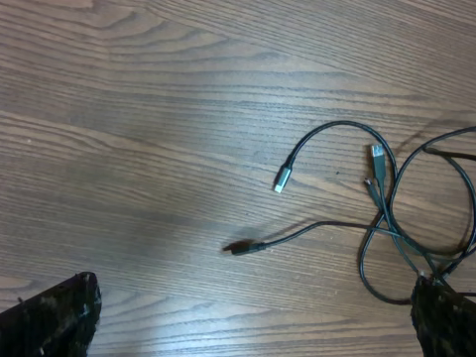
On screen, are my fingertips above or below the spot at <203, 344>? Above.
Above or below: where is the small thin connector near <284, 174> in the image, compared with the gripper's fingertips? Above.
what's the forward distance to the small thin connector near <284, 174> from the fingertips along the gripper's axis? Approx. 25.0 cm.
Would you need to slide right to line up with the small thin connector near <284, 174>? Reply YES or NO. YES.
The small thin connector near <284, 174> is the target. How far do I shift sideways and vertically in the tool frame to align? 2.4 cm to the right, 7.8 cm down.
